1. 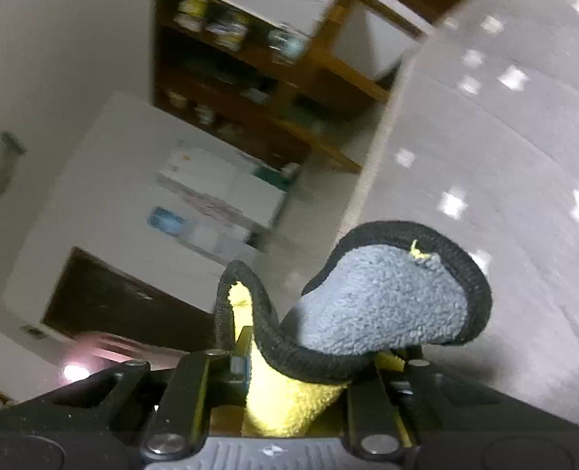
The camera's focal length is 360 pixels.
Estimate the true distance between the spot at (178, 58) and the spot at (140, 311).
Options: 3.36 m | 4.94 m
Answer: 3.36 m
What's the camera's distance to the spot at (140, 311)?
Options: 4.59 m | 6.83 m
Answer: 4.59 m
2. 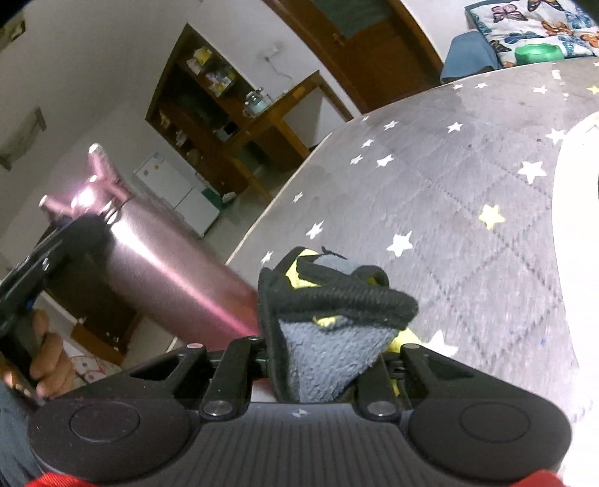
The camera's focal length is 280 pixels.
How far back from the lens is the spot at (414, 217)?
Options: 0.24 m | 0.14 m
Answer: 0.24 m
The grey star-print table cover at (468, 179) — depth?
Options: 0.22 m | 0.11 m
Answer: 0.22 m
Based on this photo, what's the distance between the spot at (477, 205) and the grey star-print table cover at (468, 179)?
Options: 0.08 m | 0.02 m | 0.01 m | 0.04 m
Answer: 0.04 m
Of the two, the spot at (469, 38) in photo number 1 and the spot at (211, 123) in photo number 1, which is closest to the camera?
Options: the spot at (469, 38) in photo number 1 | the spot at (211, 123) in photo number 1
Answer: the spot at (469, 38) in photo number 1
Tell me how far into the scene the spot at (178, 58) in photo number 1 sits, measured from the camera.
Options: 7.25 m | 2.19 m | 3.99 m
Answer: 3.99 m
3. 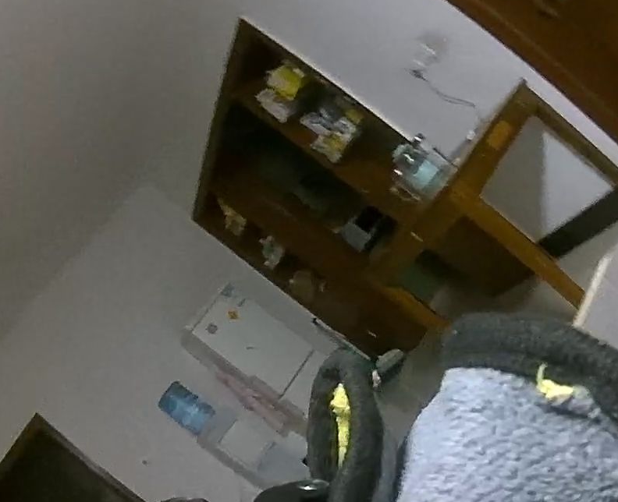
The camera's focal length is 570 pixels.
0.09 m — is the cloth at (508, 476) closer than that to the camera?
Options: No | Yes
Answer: Yes
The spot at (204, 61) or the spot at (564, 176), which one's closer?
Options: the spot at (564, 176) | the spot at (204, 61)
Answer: the spot at (564, 176)
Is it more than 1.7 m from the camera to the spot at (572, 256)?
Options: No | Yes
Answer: Yes
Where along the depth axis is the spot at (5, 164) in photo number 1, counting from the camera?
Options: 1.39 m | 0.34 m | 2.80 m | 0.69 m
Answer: 2.80 m
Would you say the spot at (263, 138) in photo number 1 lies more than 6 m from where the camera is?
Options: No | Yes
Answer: No
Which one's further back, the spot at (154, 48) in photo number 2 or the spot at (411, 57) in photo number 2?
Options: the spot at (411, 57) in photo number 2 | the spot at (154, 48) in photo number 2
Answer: the spot at (154, 48) in photo number 2
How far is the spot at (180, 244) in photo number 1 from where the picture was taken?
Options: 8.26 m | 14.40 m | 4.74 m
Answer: 4.74 m
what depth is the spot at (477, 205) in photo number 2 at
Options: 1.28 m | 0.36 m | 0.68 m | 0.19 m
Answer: 0.19 m
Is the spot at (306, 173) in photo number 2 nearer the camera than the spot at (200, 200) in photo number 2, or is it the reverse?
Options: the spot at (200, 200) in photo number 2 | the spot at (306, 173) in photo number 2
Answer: the spot at (306, 173) in photo number 2
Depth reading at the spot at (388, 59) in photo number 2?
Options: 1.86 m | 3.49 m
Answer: 1.86 m
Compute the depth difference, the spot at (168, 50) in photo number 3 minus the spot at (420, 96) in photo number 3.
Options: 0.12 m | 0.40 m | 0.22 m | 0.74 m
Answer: 0.74 m
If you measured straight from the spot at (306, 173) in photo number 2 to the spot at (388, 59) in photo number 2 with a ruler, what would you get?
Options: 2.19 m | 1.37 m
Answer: 2.19 m
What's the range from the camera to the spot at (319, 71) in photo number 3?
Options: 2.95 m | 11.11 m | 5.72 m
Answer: 2.95 m
